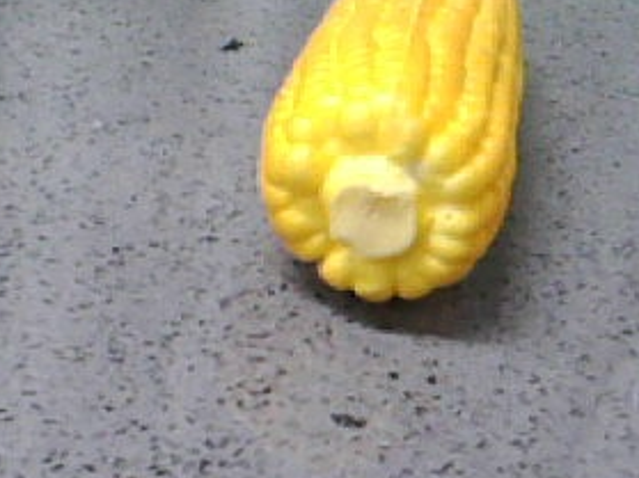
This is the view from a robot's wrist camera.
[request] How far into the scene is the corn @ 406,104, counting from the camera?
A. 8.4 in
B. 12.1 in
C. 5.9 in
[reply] A
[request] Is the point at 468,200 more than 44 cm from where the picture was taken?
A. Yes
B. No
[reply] B
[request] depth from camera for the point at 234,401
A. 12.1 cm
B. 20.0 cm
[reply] B
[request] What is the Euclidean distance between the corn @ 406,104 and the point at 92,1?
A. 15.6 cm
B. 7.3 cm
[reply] A
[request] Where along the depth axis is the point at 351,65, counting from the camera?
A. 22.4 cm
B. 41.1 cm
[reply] A
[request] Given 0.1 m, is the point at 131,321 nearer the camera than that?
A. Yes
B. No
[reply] B
